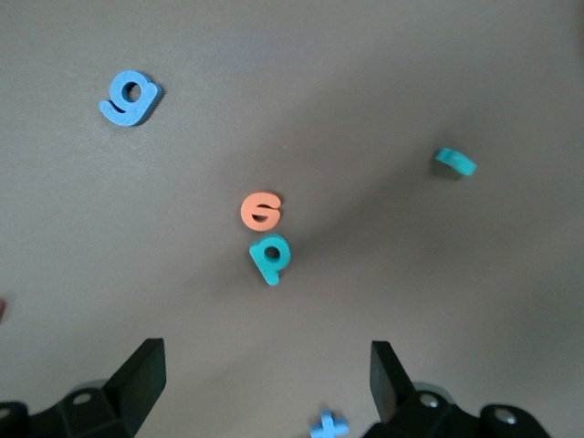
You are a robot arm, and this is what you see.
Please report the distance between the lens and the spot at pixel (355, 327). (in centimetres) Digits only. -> 26.5
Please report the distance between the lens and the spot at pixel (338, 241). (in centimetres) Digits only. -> 24.8
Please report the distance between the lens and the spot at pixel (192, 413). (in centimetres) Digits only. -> 27.1
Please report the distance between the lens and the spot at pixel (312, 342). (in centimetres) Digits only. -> 26.6
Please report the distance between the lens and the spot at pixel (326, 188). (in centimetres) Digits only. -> 23.7
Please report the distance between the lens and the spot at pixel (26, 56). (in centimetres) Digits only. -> 20.2
